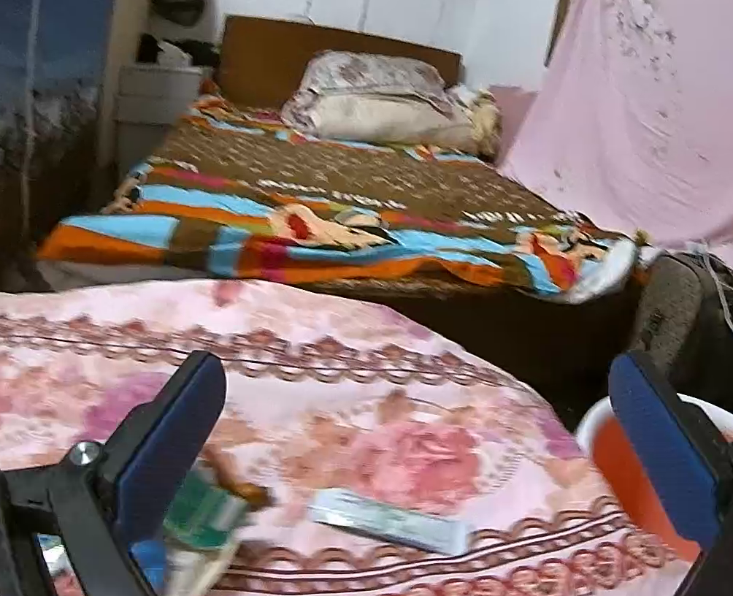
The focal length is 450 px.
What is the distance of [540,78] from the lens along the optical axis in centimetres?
175.6

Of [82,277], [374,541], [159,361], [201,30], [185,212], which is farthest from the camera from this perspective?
[201,30]

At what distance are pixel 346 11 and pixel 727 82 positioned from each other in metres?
2.07

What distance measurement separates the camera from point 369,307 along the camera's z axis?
1.243 ft

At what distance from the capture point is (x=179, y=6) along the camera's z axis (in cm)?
194.2

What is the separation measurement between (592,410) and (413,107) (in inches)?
74.61

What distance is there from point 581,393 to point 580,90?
119.2 cm

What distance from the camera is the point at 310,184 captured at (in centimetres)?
119.2

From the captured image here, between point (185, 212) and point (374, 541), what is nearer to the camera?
point (374, 541)

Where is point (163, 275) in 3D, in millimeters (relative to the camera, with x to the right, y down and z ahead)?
(-288, -23, 590)

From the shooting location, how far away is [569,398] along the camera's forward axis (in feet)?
3.08

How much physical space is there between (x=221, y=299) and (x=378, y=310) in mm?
130

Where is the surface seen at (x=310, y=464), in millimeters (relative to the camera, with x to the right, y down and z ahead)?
(-32, 94, 239)

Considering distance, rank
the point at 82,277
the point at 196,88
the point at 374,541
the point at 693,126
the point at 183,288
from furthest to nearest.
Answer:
the point at 196,88
the point at 693,126
the point at 82,277
the point at 183,288
the point at 374,541

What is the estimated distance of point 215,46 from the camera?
83.04 inches

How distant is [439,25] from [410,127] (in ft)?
3.08

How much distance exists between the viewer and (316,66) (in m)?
2.07

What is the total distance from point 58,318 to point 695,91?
1.52 metres

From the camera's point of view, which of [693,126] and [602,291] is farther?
[693,126]

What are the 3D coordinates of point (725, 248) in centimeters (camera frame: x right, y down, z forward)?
(87.7, -8.7, 84.3)

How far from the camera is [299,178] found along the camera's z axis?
1223 millimetres

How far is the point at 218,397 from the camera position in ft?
0.35

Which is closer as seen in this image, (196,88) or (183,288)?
(183,288)
